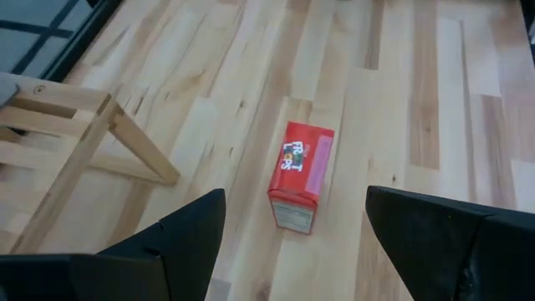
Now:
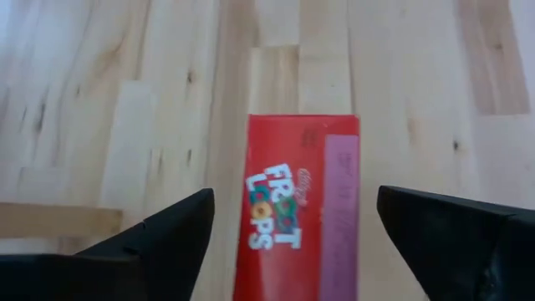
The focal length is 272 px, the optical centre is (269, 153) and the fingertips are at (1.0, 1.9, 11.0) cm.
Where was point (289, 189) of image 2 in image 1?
[301, 150]
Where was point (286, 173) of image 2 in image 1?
[300, 144]
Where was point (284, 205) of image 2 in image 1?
[297, 155]
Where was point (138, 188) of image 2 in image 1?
[194, 162]
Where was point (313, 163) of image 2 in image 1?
[312, 143]
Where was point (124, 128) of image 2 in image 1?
[193, 124]
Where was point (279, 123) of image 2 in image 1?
[301, 127]
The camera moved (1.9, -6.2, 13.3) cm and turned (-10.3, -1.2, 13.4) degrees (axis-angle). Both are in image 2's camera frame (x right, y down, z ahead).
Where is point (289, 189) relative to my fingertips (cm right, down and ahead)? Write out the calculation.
Same point in image 1: (301, 150)
Lens distortion: small
With the camera's turn undone = (301, 150) rotated by (10.3, 1.2, -13.4) degrees = (300, 93)
Disparity in y = 93 - 189 = -96 px
Pixels from centre = 93 - 153 = -60 px
Depth = (focal length * move down - pixels from centre * move ahead) / disparity = (272 * (-6.2) - (-60) * 13.3) / (-96) = (-1686.4 - (-798)) / (-96) = -888.4 / (-96) = 9.3 cm
Right of the camera = (x - centre x) * depth / focal length = (289 - 269) * 9.3 / 272 = 0.7 cm
Down from the camera = (y - centre y) * depth / focal length = (189 - 153) * 9.3 / 272 = 1.2 cm
From the fingertips = (right, down, depth) - fingertips = (0.7, 1.2, 9.3) - (1.0, 1.9, 11.0) = (-0.3, -0.7, -1.7) cm
Would closing now pinch that exact spot? maybe
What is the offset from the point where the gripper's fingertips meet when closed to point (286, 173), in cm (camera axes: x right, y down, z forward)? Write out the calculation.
Same point in image 1: (300, 144)
Lens distortion: small
With the camera's turn undone = (300, 144) rotated by (10.3, 1.2, -13.4) degrees = (298, 87)
Disparity in y = 87 - 173 = -86 px
Pixels from centre = 87 - 153 = -66 px
Depth = (focal length * move down - pixels from centre * move ahead) / disparity = (272 * (-6.2) - (-66) * 13.3) / (-86) = (-1686.4 - (-877.8)) / (-86) = -808.6 / (-86) = 9.4 cm
Right of the camera = (x - centre x) * depth / focal length = (286 - 269) * 9.4 / 272 = 0.6 cm
Down from the camera = (y - centre y) * depth / focal length = (173 - 153) * 9.4 / 272 = 0.7 cm
From the fingertips = (right, down, depth) - fingertips = (0.6, 0.7, 9.4) - (1.0, 1.9, 11.0) = (-0.4, -1.2, -1.6) cm
Would closing now pinch that exact spot? maybe
